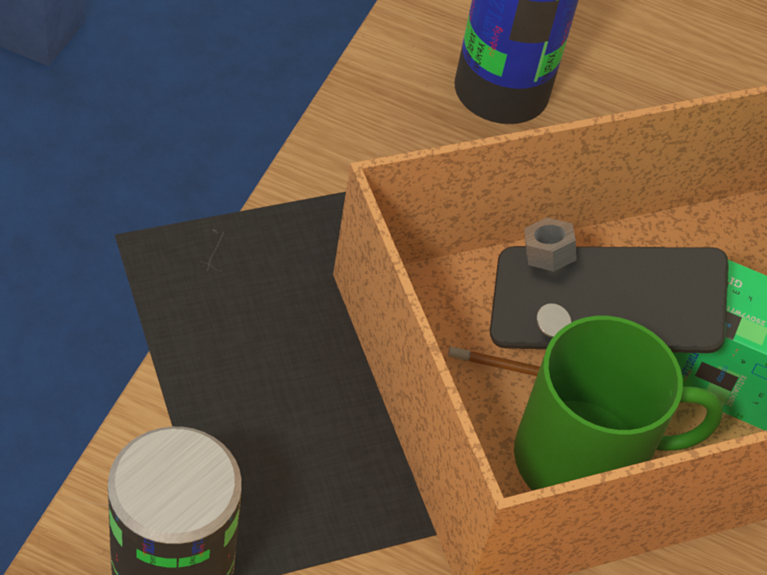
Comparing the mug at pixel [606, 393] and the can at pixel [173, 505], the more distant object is the mug.
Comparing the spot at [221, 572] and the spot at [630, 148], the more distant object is the spot at [630, 148].
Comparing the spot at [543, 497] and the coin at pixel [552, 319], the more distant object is the coin at pixel [552, 319].
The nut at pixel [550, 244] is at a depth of 1043 mm.
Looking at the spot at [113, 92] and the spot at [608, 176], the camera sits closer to the spot at [608, 176].
